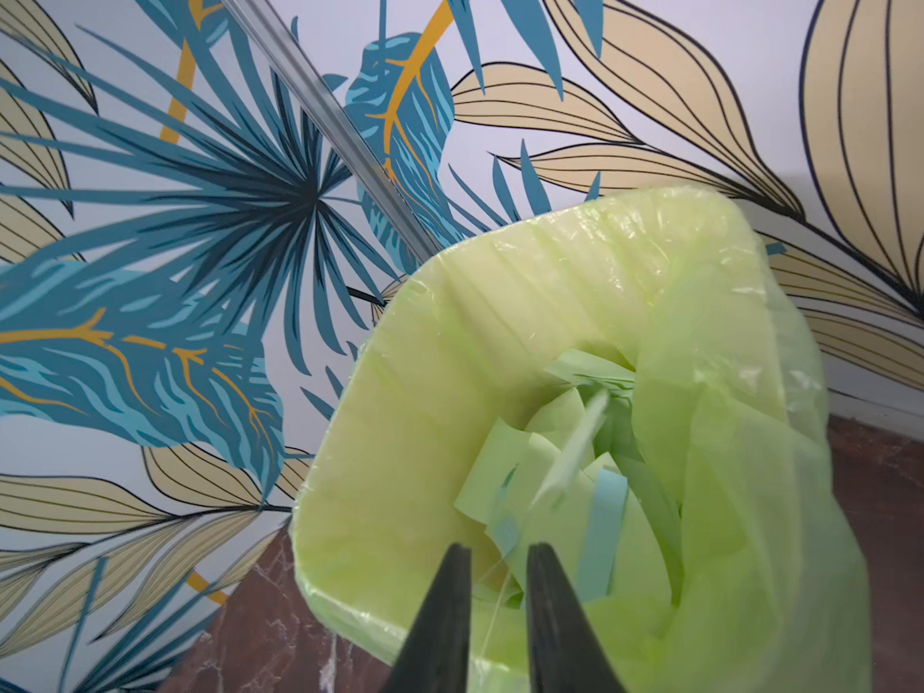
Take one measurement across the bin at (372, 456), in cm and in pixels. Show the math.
Real span ≈ 21.2 cm
Edges: (323, 439), (826, 439)
Span in pixels = 826 - 323 = 503 px
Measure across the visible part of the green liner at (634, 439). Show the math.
Real span ≈ 21.2 cm
Edges: (324, 439), (827, 439)
Span in pixels = 827 - 324 = 503 px
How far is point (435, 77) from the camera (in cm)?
38.2
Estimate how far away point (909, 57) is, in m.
0.187
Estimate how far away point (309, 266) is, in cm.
57.7
